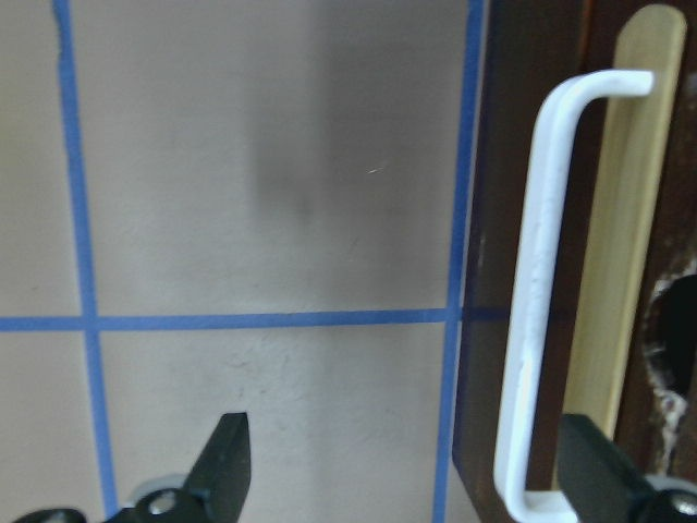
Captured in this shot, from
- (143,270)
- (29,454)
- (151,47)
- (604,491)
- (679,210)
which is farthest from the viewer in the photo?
(29,454)

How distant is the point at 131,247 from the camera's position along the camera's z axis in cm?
32.1

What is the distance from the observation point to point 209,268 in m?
0.33

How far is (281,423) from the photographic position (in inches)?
14.12

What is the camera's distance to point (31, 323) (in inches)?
12.91

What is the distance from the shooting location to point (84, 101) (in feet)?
0.98

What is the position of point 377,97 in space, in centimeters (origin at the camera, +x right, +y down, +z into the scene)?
(1.6, -10.3, 31.2)

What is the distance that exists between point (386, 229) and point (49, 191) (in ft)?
0.69

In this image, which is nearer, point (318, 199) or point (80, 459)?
point (318, 199)

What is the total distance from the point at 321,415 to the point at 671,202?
26.9 centimetres

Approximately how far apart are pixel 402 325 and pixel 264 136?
0.508 feet

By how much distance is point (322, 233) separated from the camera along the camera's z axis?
329 millimetres

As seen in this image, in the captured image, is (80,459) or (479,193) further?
(80,459)

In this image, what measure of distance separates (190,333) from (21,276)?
11.1cm

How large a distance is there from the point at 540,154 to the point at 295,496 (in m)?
0.31

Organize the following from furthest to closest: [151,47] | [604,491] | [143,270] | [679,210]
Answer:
[143,270], [151,47], [679,210], [604,491]

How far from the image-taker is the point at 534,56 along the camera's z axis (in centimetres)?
24.5

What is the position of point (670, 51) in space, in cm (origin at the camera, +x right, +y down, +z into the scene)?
(9.6, -6.4, 15.2)

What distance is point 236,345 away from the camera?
1.123ft

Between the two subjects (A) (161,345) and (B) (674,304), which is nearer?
(B) (674,304)

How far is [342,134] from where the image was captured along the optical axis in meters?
0.32

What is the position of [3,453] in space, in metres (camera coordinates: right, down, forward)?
(-0.239, 0.131, 0.345)

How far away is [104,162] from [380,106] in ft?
0.57
